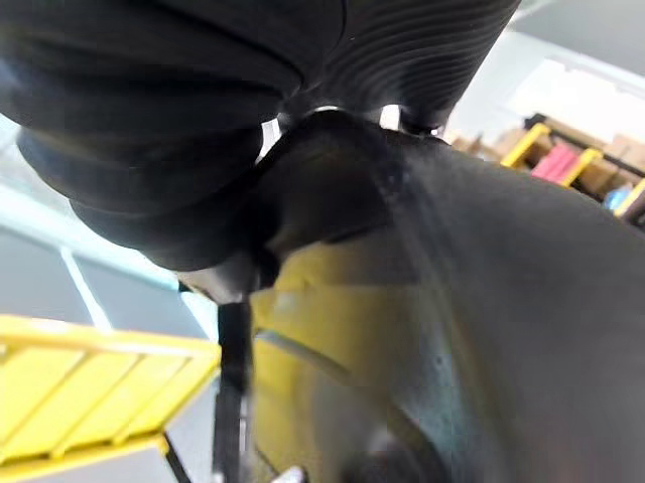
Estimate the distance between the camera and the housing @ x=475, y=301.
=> Close to 4.2cm.
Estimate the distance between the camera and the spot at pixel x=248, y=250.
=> Close to 9.7cm.
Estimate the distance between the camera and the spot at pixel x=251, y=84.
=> Close to 5.8cm.
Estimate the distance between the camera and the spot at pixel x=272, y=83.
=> Close to 6.1cm.
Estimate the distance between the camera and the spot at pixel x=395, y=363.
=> Close to 6.0cm.
